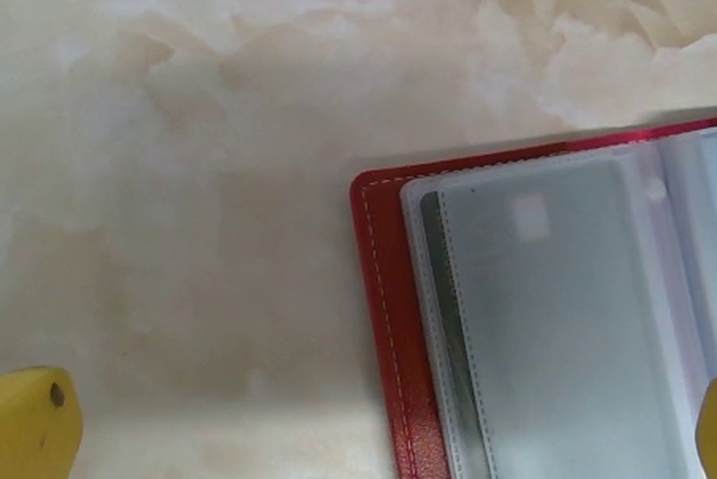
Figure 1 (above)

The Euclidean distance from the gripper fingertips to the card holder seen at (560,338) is 2.8 inches.
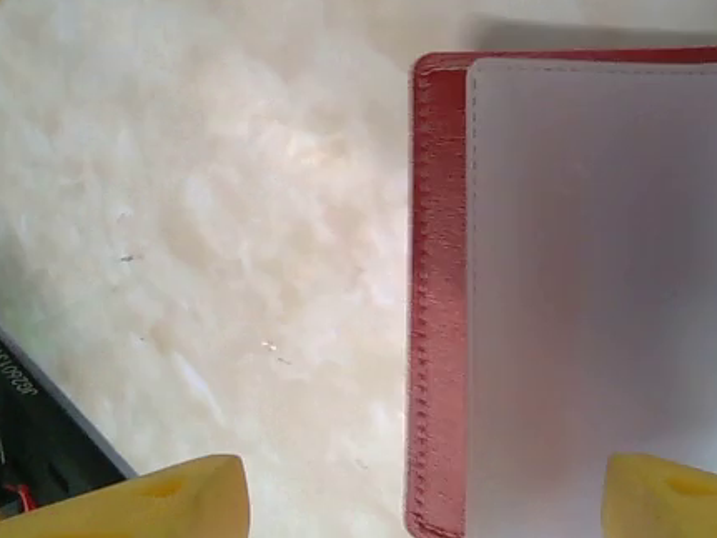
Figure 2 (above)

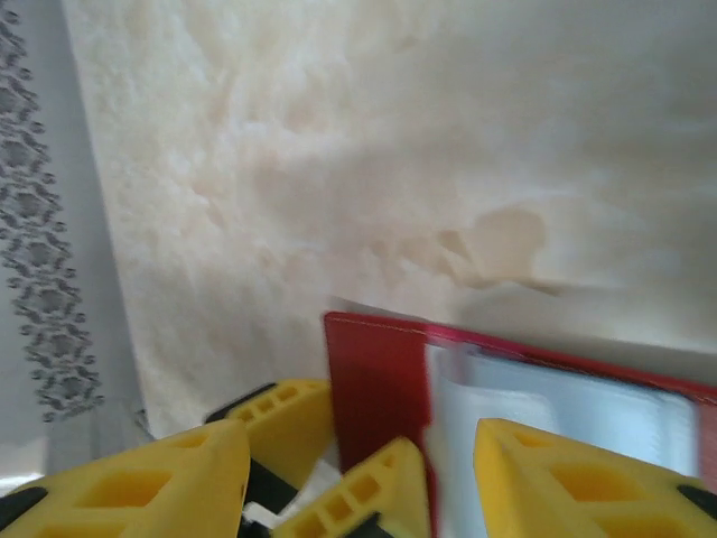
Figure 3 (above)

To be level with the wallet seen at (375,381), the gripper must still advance 3.4 inches.
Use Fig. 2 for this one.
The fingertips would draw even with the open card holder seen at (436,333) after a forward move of 2.2 inches.
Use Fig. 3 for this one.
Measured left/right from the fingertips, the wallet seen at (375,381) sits 0.3 inches right.
